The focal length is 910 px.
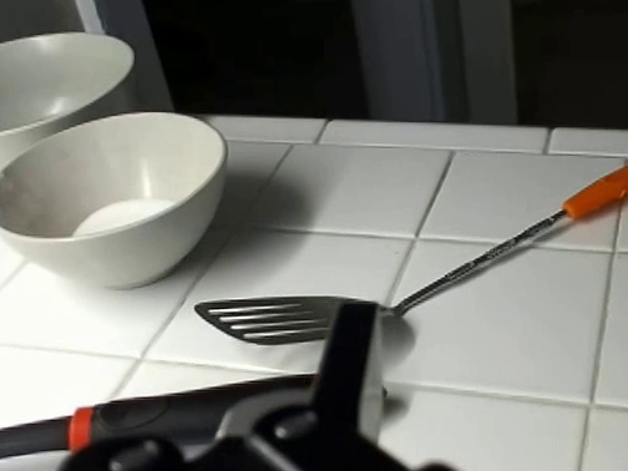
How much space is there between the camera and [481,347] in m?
0.425

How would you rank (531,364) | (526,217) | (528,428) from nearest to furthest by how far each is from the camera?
(528,428) < (531,364) < (526,217)

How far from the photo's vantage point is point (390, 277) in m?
0.477

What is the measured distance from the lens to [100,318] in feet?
1.622

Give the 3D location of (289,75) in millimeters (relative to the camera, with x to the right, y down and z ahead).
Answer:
(-60, -431, 2486)

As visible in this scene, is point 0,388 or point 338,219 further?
point 338,219

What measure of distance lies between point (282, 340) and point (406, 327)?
2.85 inches

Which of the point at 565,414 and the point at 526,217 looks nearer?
the point at 565,414

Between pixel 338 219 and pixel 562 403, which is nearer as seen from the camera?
pixel 562 403

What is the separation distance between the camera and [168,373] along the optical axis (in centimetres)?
45.2

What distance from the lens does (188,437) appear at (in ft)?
1.282

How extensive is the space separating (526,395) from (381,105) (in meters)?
1.270

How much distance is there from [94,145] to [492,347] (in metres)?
0.259

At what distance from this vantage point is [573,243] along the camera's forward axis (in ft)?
1.549

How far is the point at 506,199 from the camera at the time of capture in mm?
513

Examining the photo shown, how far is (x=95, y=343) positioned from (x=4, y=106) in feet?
0.776

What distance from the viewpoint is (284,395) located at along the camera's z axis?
0.391 metres

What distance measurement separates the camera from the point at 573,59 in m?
2.397

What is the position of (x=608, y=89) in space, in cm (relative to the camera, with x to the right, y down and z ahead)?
(74.5, -37.2, 222.8)

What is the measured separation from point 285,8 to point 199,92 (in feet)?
1.792

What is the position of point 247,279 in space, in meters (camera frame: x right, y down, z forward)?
(-0.034, 0.023, 0.497)

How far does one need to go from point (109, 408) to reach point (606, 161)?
0.310 metres

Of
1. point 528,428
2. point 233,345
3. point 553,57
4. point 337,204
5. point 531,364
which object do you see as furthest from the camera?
point 553,57
